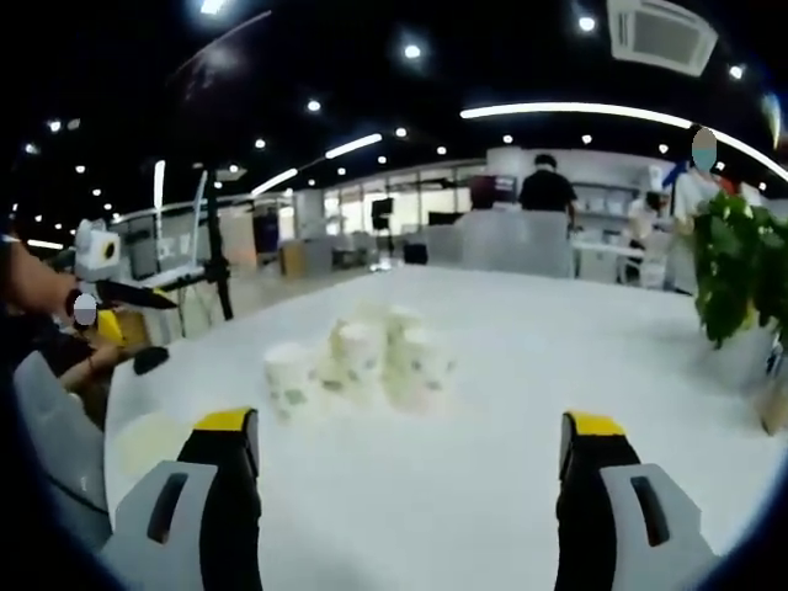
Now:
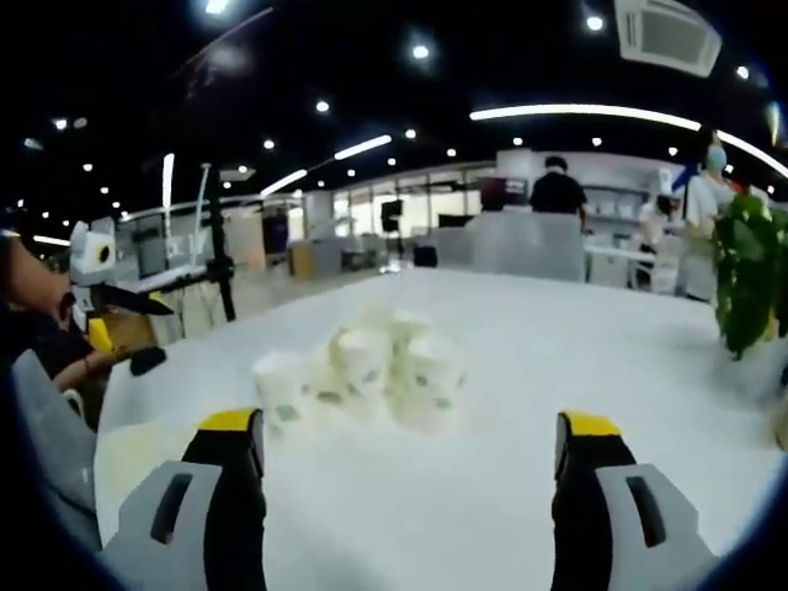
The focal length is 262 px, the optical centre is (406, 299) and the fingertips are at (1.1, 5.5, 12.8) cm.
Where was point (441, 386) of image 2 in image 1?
[434, 372]
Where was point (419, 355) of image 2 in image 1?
[414, 343]
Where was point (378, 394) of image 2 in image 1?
[376, 380]
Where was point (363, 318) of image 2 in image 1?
[359, 312]
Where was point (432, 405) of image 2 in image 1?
[426, 390]
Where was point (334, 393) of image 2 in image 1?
[335, 381]
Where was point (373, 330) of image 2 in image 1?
[369, 323]
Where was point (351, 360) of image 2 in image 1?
[351, 349]
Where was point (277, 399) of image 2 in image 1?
[286, 384]
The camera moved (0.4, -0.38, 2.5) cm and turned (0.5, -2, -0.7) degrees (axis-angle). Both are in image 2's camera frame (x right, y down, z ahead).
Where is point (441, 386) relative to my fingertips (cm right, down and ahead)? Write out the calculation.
Same point in image 1: (434, 372)
Lens distortion: too large to triangulate
Depth by eye: about 21.3 cm
Right of the camera: about 3.0 cm
Down from the camera: about 7.4 cm
From the fingertips = (right, down, depth) - fingertips = (3.0, 7.4, 21.3) - (1.1, 5.5, 12.8) = (1.9, 1.9, 8.5) cm
Between the fingers? no
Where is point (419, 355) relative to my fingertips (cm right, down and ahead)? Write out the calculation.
Same point in image 1: (414, 343)
Lens distortion: small
Corrected for the turn = (414, 343) rotated by (-0.5, 2, 0.7) degrees = (423, 346)
Parallax in y = 346 - 355 = -9 px, too small to triangulate
Depth by eye: about 21.8 cm
Right of the camera = (x - centre x) * depth / focal length = (419 - 406) * 21.8 / 262 = 1.1 cm
Down from the camera = (y - centre y) * depth / focal length = (355 - 299) * 21.8 / 262 = 4.7 cm
From the fingertips = (right, down, depth) - fingertips = (1.1, 4.7, 21.8) - (1.1, 5.5, 12.8) = (0.0, -0.8, 9.0) cm
Between the fingers? no
